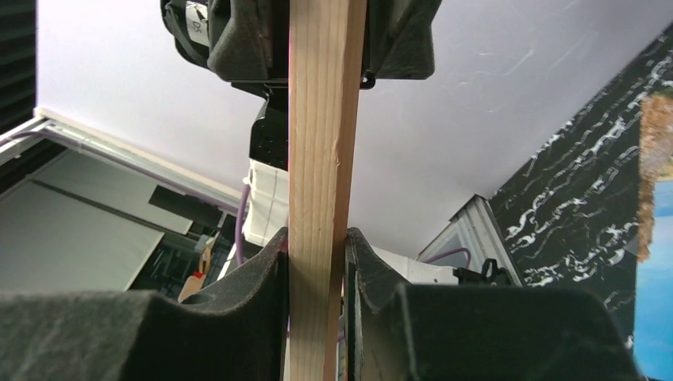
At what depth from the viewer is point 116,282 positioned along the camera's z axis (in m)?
2.820

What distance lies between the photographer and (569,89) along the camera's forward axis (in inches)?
25.03

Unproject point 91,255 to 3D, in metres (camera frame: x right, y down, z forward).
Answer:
(-2.069, 0.515, 2.870)

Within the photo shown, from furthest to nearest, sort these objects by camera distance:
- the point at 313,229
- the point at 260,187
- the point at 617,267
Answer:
the point at 617,267
the point at 260,187
the point at 313,229

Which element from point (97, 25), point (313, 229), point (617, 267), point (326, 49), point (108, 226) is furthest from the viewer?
point (108, 226)

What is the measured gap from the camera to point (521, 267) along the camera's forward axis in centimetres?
60.1

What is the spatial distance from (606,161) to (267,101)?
56.0 centimetres

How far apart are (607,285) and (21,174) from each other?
409.0cm

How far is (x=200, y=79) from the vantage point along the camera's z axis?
2.220 feet

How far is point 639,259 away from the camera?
43.6 centimetres

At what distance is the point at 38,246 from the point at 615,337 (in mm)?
3700

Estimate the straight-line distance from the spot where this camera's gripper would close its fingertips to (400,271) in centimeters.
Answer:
38.9

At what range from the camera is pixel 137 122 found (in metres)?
0.742

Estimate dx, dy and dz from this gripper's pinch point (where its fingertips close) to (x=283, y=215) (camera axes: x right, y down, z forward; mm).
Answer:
(-52, 6, 236)

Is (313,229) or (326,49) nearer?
(326,49)

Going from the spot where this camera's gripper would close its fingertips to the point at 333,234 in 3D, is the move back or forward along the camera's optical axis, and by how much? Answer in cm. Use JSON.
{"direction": "back", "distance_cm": 4.2}

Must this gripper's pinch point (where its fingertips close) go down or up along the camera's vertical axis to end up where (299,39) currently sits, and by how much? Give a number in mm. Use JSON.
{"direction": "up", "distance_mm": 57}

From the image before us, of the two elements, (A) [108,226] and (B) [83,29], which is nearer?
(B) [83,29]

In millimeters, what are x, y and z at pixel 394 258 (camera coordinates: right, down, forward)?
(88, 98, 526)

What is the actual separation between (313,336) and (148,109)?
0.752 m

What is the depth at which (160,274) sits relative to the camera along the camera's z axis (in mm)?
3074

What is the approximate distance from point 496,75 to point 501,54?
38mm

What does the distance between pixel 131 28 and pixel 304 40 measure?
2.336 feet

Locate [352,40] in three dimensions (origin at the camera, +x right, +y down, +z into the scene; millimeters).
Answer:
(4, -39, 87)

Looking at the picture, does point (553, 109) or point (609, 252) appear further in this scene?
point (553, 109)

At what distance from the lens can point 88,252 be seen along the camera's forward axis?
2.874m

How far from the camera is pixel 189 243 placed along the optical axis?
3322mm
